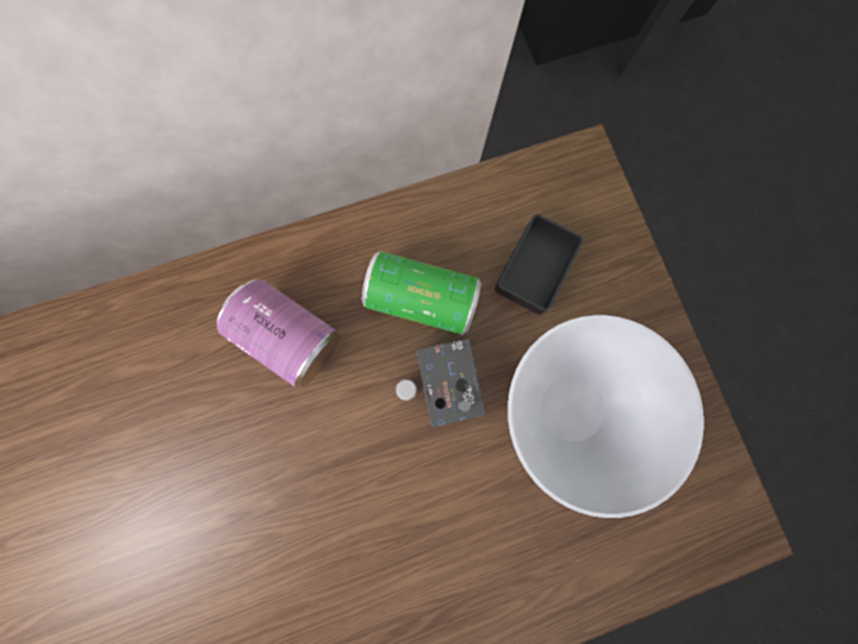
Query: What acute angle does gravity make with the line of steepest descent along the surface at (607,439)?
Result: 40 degrees
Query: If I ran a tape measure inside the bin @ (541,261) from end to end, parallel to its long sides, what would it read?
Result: 97 mm
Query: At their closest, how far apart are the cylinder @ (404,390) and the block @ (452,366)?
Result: 8 mm
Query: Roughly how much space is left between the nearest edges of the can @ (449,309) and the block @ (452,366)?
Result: 7 mm
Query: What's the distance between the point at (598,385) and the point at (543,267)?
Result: 155 mm
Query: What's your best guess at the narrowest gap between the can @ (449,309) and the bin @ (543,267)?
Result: 23 mm
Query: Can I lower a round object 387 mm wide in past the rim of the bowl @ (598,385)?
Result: nope
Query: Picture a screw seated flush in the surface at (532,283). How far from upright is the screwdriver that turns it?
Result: 0 degrees
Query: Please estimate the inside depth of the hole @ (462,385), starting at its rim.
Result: 9 mm
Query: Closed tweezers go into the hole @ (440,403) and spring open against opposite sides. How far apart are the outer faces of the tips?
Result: 12 mm
